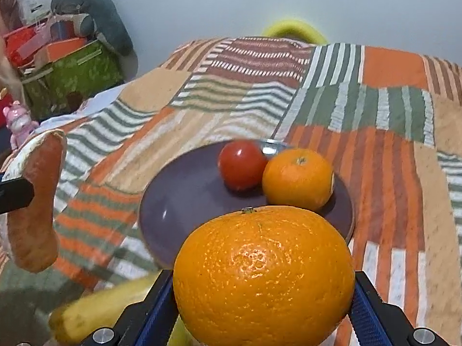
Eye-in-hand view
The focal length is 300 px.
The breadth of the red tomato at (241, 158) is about 44 mm.
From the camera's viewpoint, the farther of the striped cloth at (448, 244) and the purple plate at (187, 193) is the purple plate.
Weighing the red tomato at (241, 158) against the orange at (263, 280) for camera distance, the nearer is the orange.
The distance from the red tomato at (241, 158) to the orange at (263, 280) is 201 mm.
